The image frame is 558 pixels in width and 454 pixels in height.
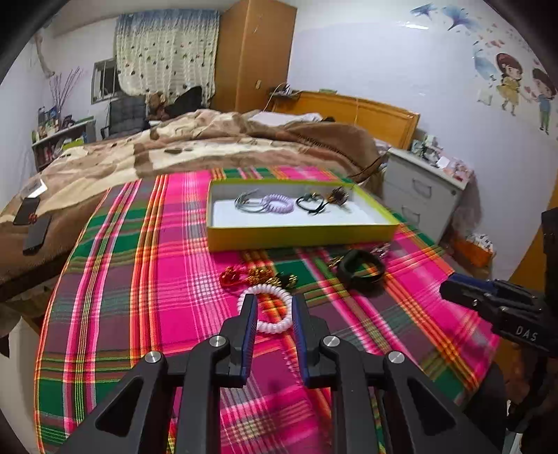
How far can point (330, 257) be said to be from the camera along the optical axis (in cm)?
26.6

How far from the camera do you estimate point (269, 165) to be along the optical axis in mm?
739

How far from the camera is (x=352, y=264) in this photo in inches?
9.85

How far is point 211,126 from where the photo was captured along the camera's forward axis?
3.745 feet

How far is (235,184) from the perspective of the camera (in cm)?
35.2

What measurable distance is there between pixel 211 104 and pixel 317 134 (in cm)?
194.4

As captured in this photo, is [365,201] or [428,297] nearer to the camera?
[428,297]

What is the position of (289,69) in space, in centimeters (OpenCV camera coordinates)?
(13.3, -184.0, 170.6)

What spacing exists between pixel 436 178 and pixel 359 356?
973 millimetres

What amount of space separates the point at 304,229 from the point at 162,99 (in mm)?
2512

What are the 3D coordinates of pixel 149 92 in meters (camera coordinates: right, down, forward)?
(-1.460, -1.741, 1.667)

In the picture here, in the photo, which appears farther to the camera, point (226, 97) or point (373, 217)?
point (226, 97)

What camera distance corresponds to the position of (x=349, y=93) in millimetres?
1317

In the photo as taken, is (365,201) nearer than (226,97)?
Yes

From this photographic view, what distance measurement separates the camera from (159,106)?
1.761 metres

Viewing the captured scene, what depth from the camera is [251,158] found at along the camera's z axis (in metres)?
0.765

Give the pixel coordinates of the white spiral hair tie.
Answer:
(266,307)

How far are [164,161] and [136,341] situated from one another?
725 millimetres
